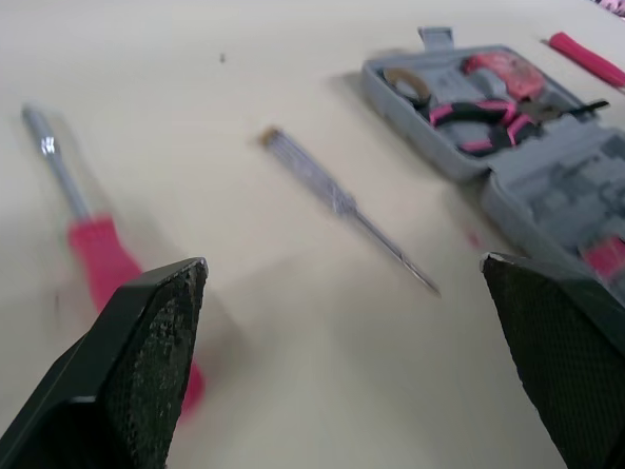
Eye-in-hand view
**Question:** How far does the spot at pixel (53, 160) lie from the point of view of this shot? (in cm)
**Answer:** 17.6cm.

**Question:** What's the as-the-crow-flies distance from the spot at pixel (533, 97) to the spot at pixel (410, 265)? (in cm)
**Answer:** 23.5cm.

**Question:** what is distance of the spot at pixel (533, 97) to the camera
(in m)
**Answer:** 0.338m.

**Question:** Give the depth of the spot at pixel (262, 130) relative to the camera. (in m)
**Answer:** 0.228m.

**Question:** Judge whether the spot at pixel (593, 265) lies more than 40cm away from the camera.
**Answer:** No.

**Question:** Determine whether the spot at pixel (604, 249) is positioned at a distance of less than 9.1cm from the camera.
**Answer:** No.

